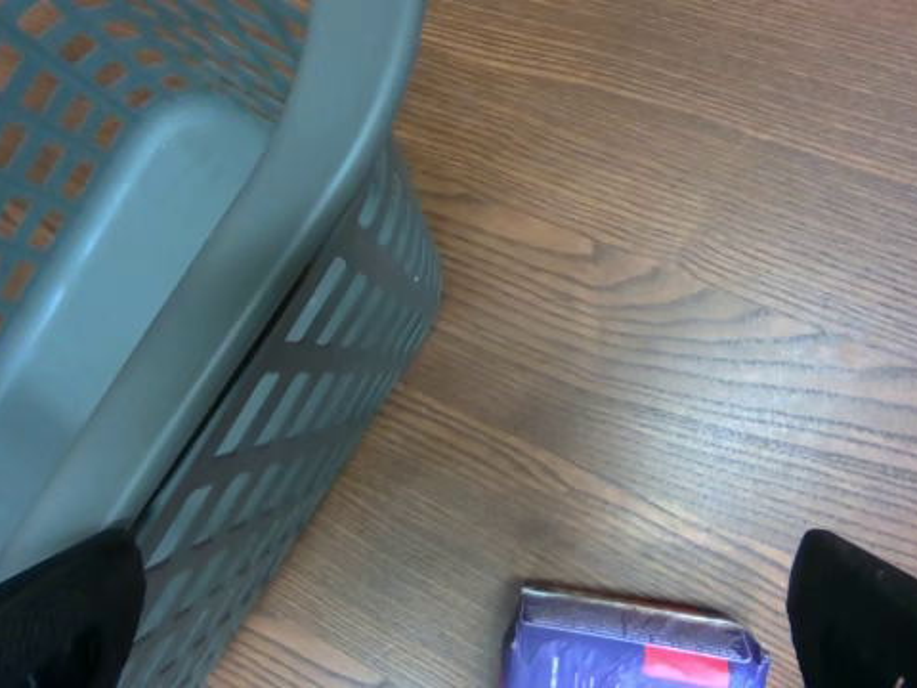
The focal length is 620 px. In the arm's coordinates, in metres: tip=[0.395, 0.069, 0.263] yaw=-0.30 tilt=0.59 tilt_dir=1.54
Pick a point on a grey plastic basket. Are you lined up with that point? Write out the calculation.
Grey plastic basket: at (140, 266)
Spot straight below the gripper: (532, 454)
Gap right in the image ≈ -0.251 m
Gap up in the image ≈ 0.114 m
Image right, in the arm's axes = (cos(yaw), sin(yaw)) = (cos(-0.30), sin(-0.30)) = (0.955, -0.296)
Image up, in the arm's axes = (-sin(yaw), cos(yaw)) = (0.296, 0.955)
Move = gap right × image right + gap up × image up = -0.251 × (0.955, -0.296) + 0.114 × (0.296, 0.955) = (-0.206, 0.183) m
New position = tip + move = (0.395, 0.069) + (-0.206, 0.183) = (0.189, 0.252) m
Distance to move = √((-0.206)² + 0.183²) = 0.276 m
Lined up (within 0.02 m)? 0.276 ≥ 0.02, so no
